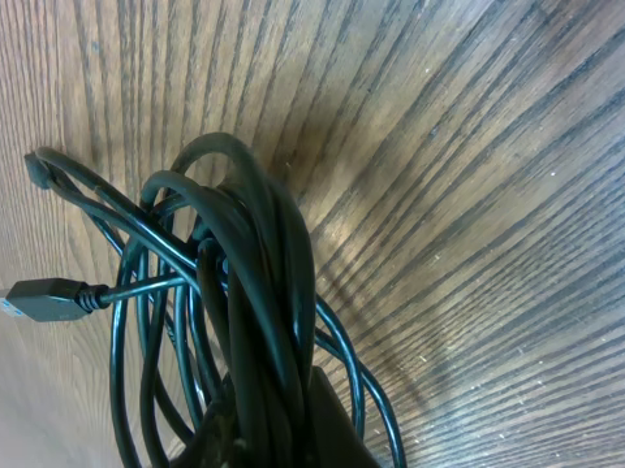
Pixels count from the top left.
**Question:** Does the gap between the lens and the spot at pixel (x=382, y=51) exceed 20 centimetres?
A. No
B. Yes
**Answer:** A

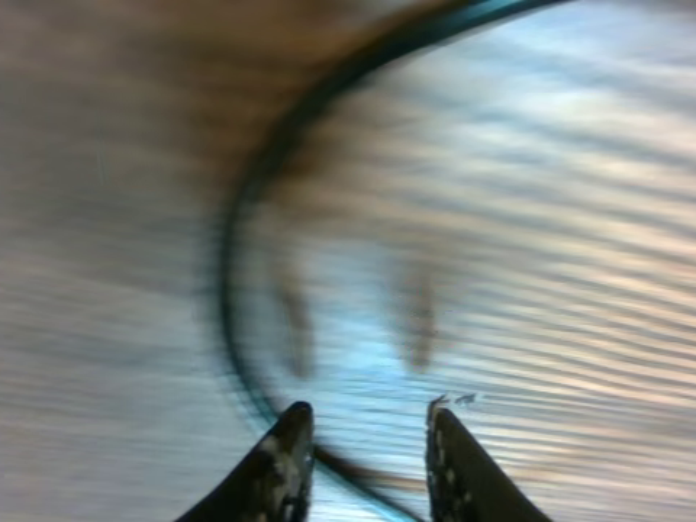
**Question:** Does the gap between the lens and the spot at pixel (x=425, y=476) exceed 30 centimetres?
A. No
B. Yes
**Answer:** A

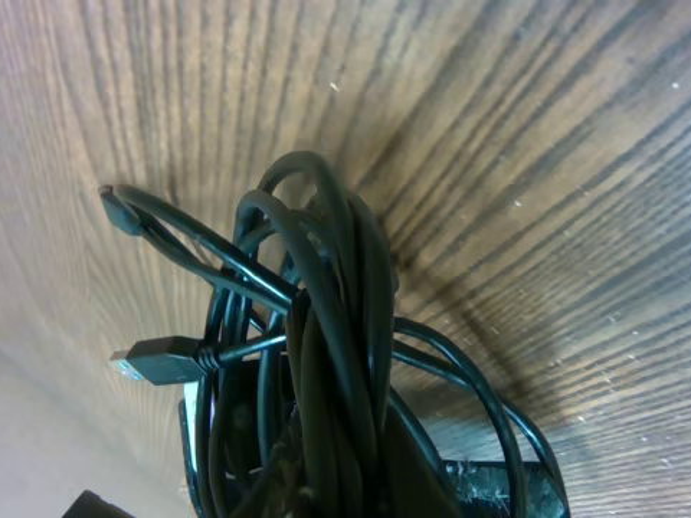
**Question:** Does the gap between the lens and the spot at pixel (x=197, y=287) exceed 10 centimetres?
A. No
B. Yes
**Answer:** B

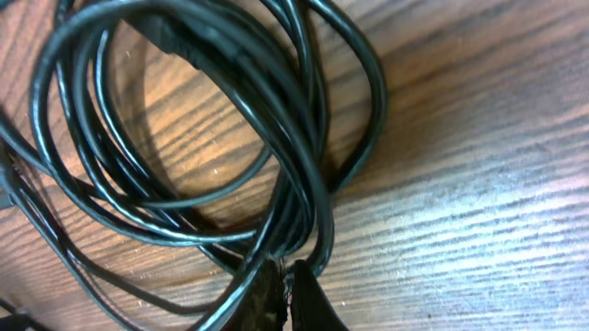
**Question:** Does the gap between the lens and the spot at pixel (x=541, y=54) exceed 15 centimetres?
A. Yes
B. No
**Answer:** B

